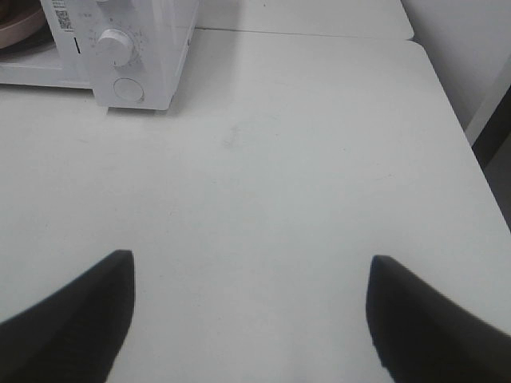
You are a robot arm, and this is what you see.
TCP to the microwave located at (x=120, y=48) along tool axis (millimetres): 362
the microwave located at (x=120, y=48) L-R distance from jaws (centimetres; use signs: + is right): -14
